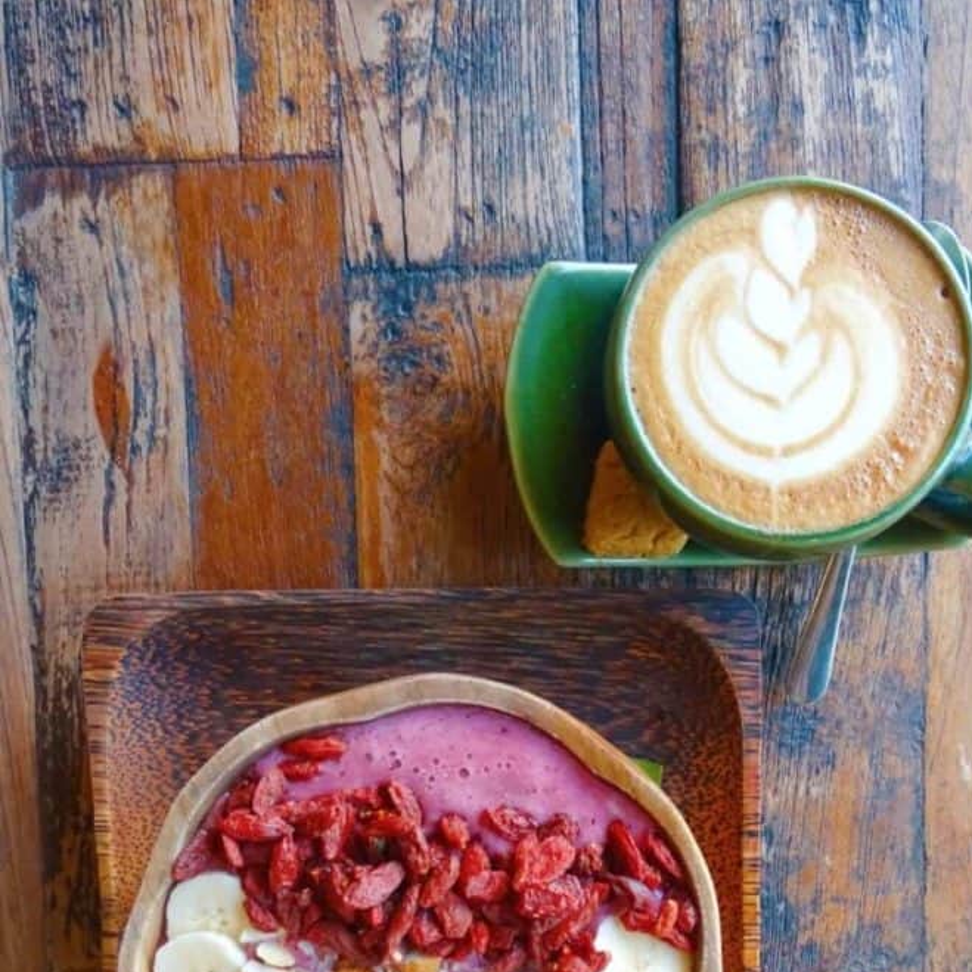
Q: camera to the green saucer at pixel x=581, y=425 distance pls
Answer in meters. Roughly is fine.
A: 0.56 meters
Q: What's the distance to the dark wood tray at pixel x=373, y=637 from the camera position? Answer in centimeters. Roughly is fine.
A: 58 centimeters
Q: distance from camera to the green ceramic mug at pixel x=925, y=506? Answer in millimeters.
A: 540 millimeters
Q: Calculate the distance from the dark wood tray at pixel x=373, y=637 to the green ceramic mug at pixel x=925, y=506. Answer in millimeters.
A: 151 millimeters
